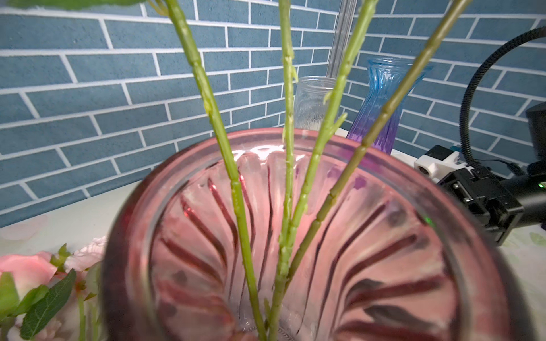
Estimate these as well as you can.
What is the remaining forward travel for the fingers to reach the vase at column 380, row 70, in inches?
approximately 11.9 inches
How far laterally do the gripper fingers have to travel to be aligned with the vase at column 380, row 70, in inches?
right 7.5 inches
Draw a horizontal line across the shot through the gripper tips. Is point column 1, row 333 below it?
yes
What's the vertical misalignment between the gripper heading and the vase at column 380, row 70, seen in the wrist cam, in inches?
up 4.0 inches
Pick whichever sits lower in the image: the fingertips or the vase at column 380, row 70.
the fingertips
